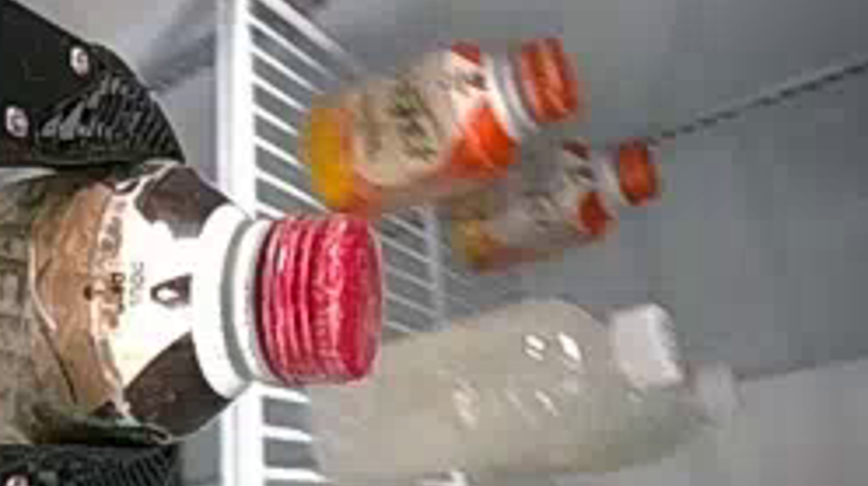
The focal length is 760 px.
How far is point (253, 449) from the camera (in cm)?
29.7
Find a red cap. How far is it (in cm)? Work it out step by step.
Pixel: (320, 260)
Opposite edges: (320, 218), (320, 379)
Apparent size = 379 - 218 = 161 px
Actual size ~ 3.4 cm
Depth = focal length * actual size / apparent size = 760 * 3.4 / 161 = 16.0 cm
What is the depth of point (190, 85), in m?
0.47
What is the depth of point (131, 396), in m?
0.15
